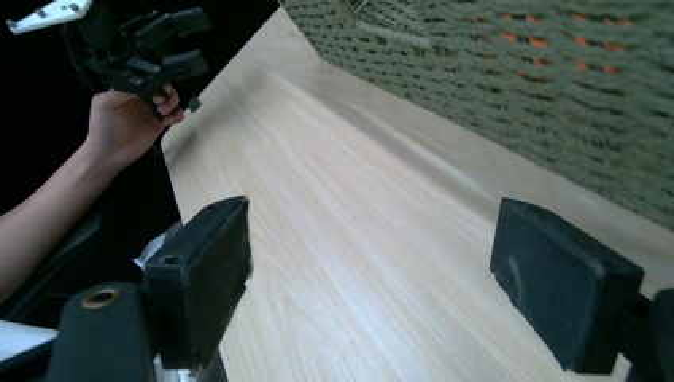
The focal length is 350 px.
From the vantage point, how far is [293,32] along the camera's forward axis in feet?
1.617

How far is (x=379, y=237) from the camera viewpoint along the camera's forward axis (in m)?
0.236

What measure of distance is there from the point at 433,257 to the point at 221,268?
0.510ft

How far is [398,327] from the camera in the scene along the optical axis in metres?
0.198

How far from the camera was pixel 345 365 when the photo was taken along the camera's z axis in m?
0.205

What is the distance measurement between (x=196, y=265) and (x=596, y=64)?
138 mm

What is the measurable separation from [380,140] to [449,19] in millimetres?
128

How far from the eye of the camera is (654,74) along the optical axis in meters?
0.103

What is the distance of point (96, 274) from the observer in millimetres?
490

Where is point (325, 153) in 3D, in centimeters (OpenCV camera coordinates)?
(-1.0, -3.4, 31.5)

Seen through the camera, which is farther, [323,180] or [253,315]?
[323,180]

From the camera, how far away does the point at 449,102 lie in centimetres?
22.5

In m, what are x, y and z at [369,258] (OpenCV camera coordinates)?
(0.022, 0.045, 0.232)

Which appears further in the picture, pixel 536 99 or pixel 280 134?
pixel 280 134

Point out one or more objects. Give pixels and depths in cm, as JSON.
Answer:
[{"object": "basket wall", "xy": [515, 96], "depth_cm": 16.5}]

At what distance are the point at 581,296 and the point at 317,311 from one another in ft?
0.621

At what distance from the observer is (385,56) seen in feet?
0.827

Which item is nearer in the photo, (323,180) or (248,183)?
(323,180)
